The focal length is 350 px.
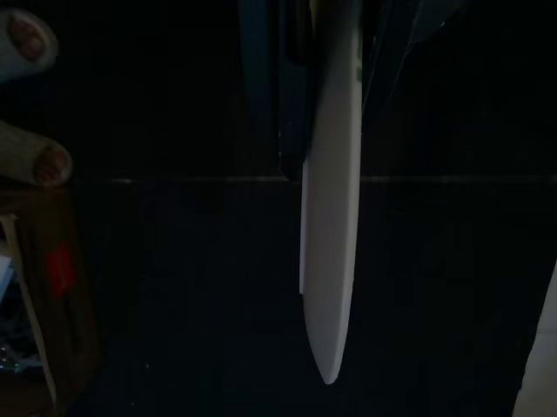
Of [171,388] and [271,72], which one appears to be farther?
[171,388]

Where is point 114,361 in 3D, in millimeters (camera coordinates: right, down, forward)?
(-389, 353, 816)

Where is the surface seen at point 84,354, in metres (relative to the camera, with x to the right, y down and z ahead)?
(-0.414, 0.303, 0.734)

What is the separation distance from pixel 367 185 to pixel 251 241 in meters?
0.25

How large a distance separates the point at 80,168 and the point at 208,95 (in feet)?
0.97

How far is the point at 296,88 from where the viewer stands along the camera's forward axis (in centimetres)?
7.0

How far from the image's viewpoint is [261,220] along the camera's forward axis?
0.67m

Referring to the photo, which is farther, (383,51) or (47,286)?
(47,286)

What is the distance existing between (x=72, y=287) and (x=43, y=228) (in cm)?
15.0

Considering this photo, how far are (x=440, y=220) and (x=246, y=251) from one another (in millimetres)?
382

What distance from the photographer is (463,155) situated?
24.53 inches

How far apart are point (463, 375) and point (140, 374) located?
29.89 inches

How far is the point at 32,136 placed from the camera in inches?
24.86

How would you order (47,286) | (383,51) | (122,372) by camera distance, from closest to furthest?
1. (383,51)
2. (47,286)
3. (122,372)

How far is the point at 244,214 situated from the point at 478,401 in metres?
0.72

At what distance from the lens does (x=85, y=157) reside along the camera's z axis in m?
0.66

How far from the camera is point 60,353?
647 millimetres

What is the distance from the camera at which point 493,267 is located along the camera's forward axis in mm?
683

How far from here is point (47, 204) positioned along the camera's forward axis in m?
0.62

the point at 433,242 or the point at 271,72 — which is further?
the point at 433,242

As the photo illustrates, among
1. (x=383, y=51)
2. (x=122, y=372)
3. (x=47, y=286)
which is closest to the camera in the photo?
(x=383, y=51)

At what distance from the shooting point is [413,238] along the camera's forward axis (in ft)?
2.20

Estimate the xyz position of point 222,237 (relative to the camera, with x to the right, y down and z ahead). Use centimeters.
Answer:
(-11.1, 4.7, 69.1)
